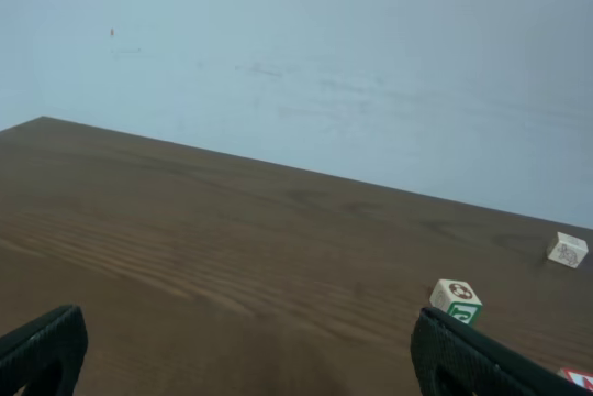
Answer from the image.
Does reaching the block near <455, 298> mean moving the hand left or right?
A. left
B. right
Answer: B. right
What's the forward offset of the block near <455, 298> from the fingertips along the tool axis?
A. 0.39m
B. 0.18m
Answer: B. 0.18m
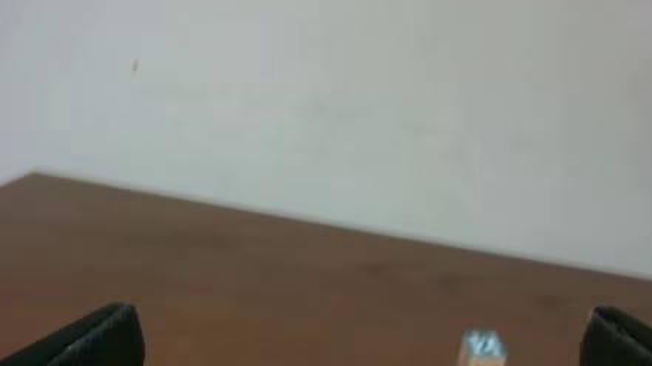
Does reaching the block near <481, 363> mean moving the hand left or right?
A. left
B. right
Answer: B. right
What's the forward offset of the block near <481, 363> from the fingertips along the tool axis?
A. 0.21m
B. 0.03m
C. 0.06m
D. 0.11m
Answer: A. 0.21m
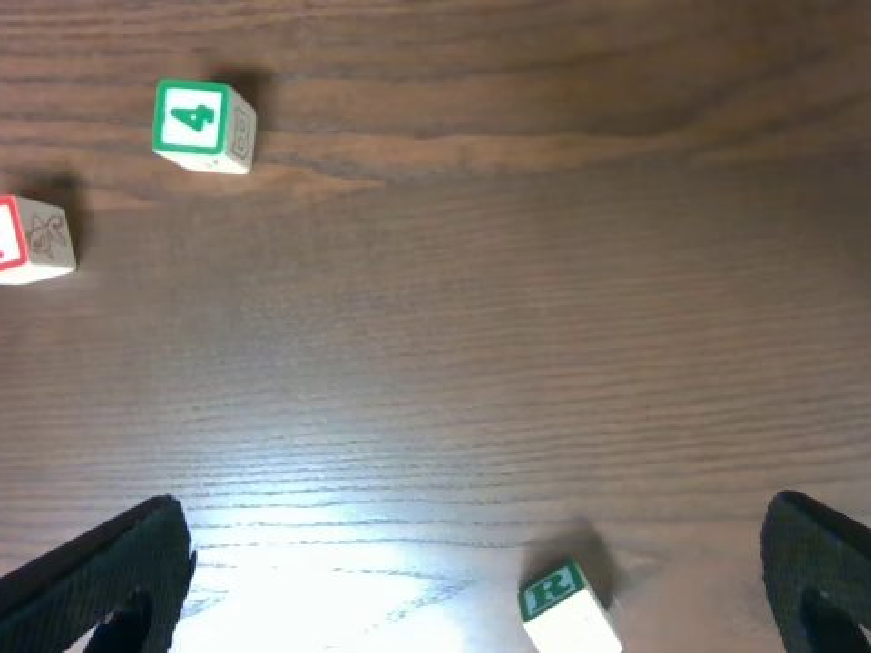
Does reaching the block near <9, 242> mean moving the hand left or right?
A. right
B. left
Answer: B. left
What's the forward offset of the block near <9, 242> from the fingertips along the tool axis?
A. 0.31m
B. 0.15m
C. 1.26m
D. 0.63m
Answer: B. 0.15m
